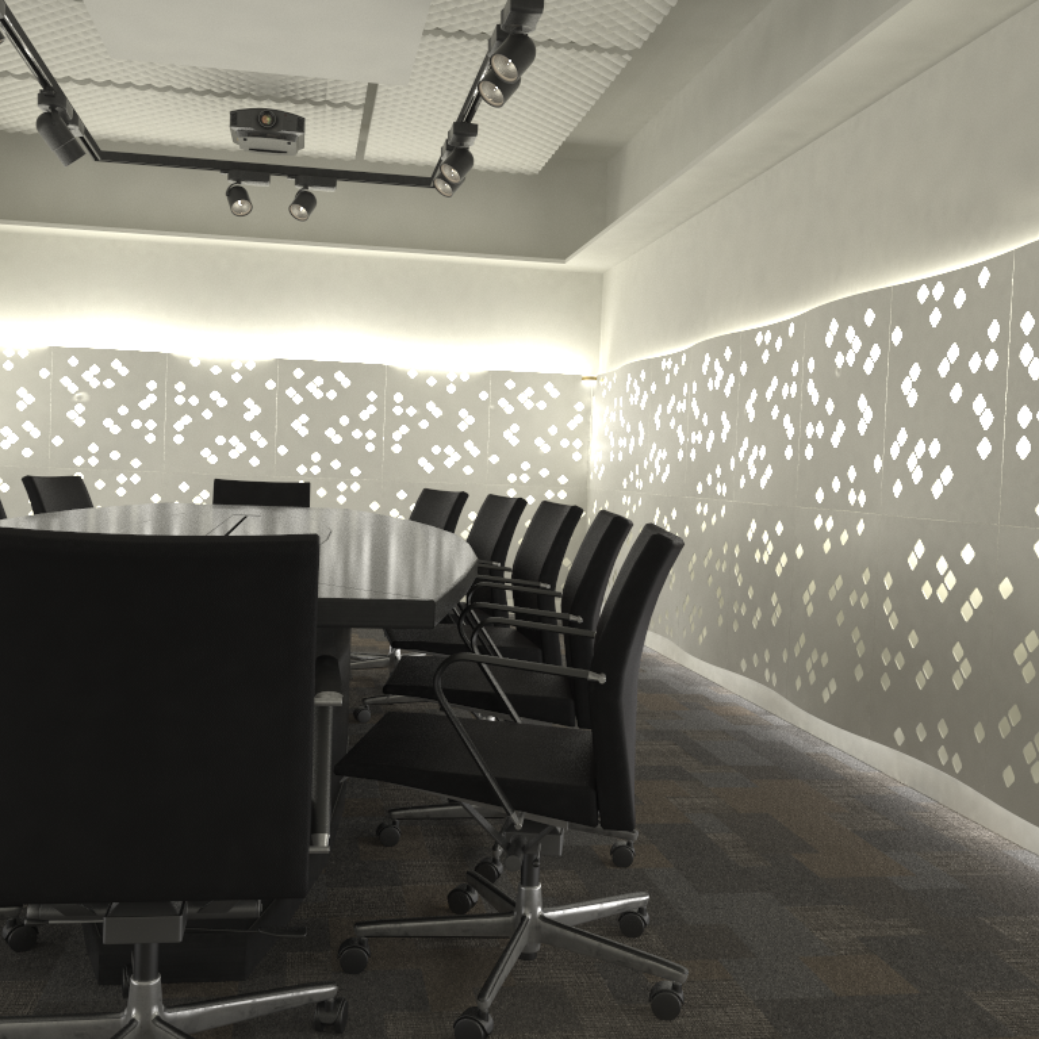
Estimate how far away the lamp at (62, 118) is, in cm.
415.4
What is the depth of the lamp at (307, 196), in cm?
516.1
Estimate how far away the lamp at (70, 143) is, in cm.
437.4
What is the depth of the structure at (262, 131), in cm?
542.3
